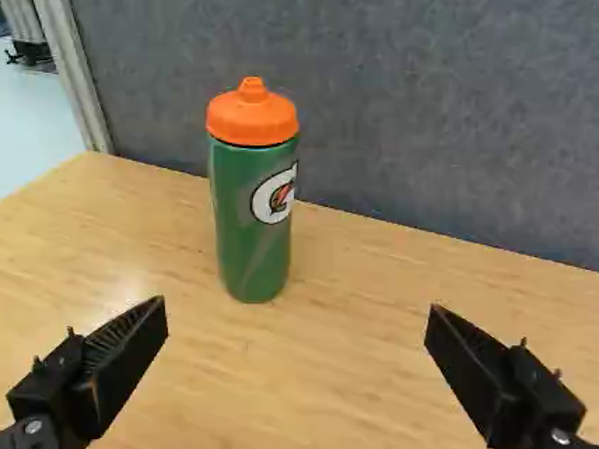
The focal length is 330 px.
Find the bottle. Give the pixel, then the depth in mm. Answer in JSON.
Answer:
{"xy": [252, 213], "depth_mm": 279}

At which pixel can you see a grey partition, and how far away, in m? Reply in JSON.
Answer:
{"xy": [424, 67], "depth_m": 0.384}

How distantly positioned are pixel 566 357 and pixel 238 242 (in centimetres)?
35.8

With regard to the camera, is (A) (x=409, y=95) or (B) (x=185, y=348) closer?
(B) (x=185, y=348)

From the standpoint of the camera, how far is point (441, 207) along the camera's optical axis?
48.1 cm

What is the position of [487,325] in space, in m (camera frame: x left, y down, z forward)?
(-0.208, 0.112, 0.368)

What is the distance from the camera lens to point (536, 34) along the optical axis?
339mm

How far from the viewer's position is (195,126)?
0.507 meters

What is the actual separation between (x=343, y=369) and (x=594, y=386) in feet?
0.818

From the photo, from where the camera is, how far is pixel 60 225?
427mm

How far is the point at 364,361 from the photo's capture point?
323 millimetres

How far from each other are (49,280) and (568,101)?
600mm

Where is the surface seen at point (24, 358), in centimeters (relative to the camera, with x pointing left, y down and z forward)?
(25.2, 12.3, 29.5)

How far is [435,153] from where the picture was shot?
1.437ft

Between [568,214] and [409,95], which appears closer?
[409,95]

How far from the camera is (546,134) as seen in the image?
390 millimetres

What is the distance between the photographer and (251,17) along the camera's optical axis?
398mm

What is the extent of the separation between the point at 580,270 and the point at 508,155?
0.191m

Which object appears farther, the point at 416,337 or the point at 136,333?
the point at 416,337
